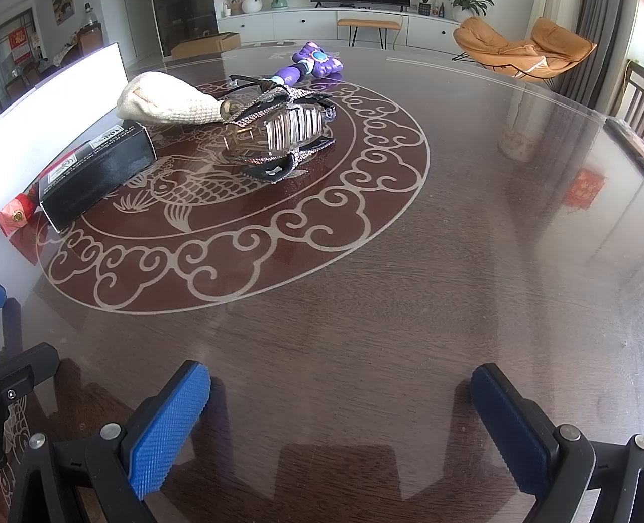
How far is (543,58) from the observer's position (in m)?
1.066

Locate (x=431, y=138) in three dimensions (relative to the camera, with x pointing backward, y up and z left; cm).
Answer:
(-22.0, 9.8, -8.6)

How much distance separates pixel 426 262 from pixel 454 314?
30 millimetres

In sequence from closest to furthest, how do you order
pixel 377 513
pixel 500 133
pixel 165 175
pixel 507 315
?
pixel 377 513, pixel 507 315, pixel 165 175, pixel 500 133

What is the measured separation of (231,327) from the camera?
0.127 meters

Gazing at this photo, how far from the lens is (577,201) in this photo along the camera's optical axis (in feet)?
0.584

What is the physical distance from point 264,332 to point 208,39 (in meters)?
3.036

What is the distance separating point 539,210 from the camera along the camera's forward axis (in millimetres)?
169

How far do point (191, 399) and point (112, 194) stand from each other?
187 mm

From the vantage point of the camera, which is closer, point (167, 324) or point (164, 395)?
point (164, 395)

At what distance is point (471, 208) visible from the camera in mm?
169

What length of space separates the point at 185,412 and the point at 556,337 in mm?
162

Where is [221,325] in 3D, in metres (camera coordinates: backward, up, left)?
(-0.127, -0.027, 0.044)

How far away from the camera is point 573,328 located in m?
0.115

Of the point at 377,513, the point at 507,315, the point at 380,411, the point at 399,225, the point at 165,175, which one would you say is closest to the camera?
the point at 377,513

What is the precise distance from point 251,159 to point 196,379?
0.129 m

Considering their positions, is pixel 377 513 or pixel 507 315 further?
pixel 507 315

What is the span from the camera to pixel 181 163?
212 mm

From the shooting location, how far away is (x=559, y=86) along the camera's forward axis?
5.531 ft

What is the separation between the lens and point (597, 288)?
129mm

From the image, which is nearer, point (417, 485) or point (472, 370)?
point (417, 485)

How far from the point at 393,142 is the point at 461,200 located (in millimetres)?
74

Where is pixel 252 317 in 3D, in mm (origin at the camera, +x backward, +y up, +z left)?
(-130, -24, 30)
